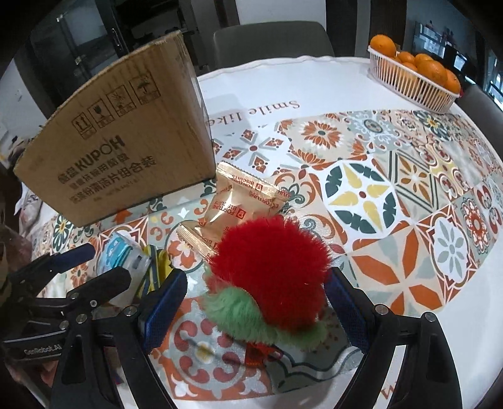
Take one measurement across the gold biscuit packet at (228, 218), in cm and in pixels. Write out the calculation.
Real span ≈ 7.7 cm
Edge pixels: (203, 258), (256, 177)
Span in the image = √((256 - 203)² + (258 - 177)²) = 97 px
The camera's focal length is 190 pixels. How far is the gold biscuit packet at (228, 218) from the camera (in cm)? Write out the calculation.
Distance from the camera = focal length · real span / span in the image = 190 · 7.7 / 97 = 15.1 cm
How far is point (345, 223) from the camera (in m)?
0.165
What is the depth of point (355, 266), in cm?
14.6
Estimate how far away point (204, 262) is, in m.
0.166
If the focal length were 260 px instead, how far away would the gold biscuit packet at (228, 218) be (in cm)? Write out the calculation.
Distance from the camera = focal length · real span / span in the image = 260 · 7.7 / 97 = 20.6 cm
